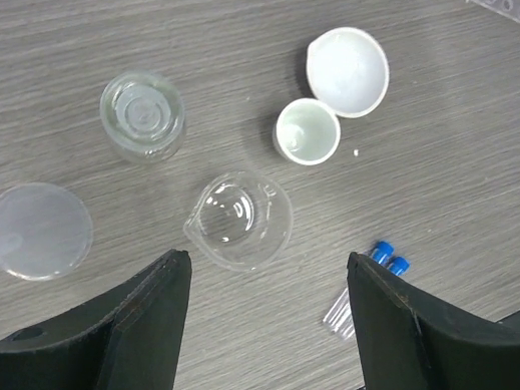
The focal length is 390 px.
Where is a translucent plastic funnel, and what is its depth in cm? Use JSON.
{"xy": [37, 226], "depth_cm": 25.3}
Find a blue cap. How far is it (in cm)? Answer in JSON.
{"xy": [384, 251], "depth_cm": 31.7}
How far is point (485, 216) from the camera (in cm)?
35.8
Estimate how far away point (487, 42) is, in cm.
34.9
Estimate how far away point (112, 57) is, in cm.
26.1
